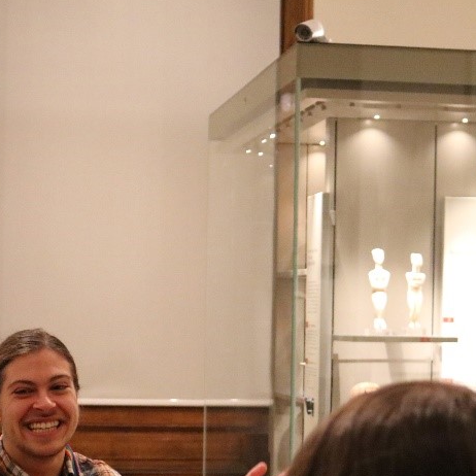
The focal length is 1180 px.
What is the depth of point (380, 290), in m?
4.527
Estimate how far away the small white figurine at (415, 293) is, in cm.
459.0
